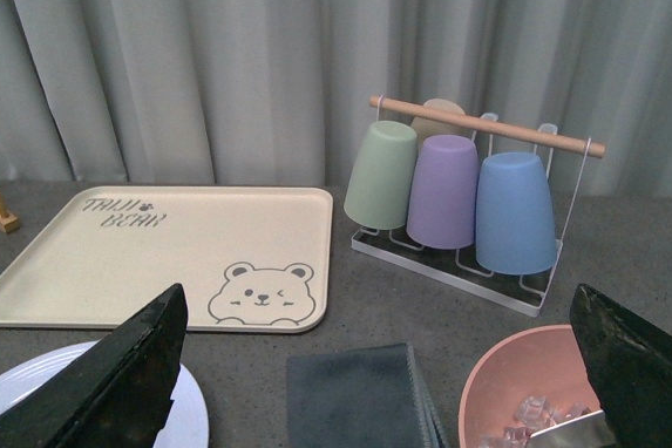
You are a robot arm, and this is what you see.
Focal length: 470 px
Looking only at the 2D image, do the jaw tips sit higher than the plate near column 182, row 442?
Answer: Yes.
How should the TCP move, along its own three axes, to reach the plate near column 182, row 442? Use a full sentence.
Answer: The displacement from the fingertips to the plate near column 182, row 442 in the end-effector frame is 121 millimeters left, 274 millimeters down and 133 millimeters forward.
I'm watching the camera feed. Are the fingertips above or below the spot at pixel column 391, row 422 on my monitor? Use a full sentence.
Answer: In the 2D image, the fingertips are above the spot at pixel column 391, row 422.
